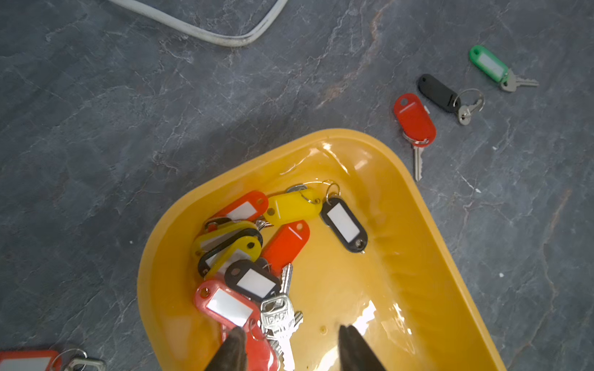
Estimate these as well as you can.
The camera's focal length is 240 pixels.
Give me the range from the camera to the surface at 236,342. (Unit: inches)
3.1

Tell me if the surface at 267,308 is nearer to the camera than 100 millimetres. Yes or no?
no

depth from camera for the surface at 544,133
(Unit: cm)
27.0

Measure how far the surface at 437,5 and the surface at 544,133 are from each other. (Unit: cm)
17.3

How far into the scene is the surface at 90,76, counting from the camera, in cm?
18.4

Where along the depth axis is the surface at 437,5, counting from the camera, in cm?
26.7

